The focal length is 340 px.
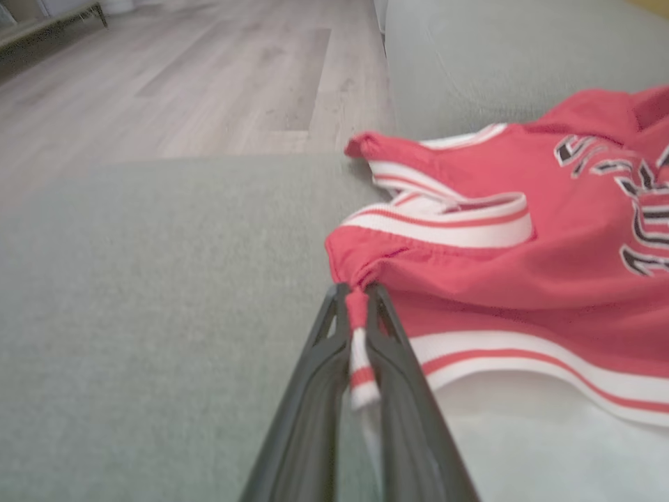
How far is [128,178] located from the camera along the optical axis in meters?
0.285

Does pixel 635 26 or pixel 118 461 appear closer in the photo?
pixel 118 461

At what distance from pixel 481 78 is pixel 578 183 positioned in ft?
1.153

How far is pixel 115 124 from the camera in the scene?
120.8 cm

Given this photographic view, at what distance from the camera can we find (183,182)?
269 millimetres

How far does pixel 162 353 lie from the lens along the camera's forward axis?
0.153 meters

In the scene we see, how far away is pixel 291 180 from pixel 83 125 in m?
1.334

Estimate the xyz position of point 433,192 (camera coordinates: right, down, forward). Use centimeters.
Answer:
(5.7, -3.4, 19.6)

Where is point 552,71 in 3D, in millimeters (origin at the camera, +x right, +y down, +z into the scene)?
(286, -237, 431)

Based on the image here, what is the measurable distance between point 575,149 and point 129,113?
1.437 m

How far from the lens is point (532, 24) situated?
53.7 centimetres

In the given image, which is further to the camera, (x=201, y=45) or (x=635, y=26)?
(x=201, y=45)

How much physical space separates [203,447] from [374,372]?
87mm

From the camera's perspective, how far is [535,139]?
242mm

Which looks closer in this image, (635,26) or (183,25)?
(635,26)

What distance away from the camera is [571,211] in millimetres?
148

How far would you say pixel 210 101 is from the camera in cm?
129.6
